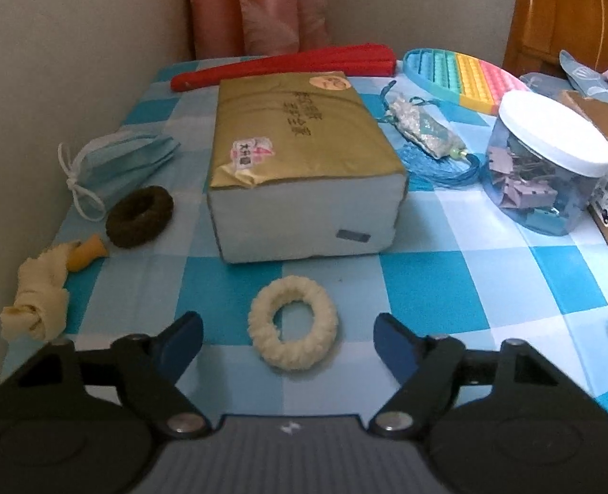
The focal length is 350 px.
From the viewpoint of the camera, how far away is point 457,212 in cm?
23.3

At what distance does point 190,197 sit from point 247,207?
0.091m

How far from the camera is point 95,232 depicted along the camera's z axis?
0.212 metres

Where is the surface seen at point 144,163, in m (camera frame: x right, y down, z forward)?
(-0.119, -0.062, 0.239)

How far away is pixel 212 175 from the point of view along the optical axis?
157mm

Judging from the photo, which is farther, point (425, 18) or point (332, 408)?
point (425, 18)

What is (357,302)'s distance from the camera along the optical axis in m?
0.182

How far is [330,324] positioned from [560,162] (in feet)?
0.583

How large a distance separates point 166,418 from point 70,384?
0.026m

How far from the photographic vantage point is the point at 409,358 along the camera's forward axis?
111mm

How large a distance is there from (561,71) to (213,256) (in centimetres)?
126.7

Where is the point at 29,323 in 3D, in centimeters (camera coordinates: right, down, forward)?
(-13.6, 4.0, 13.4)

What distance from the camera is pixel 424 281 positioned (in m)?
0.192

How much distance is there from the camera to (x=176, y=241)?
208mm

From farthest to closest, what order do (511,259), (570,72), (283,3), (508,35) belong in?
1. (508,35)
2. (570,72)
3. (283,3)
4. (511,259)

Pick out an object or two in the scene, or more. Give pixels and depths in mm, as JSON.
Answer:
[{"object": "cream scrunchie", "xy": [293, 330], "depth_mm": 171}, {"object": "gold-wrapped pack", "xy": [294, 163], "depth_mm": 161}, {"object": "knotted cream cloth", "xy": [38, 300], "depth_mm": 144}, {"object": "dark scrunchie", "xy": [140, 217], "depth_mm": 199}, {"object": "checked tablecloth", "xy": [460, 286], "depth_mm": 190}, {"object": "blue face mask", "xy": [123, 163], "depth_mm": 225}]

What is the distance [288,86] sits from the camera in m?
0.218

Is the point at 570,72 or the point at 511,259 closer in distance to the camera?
the point at 511,259
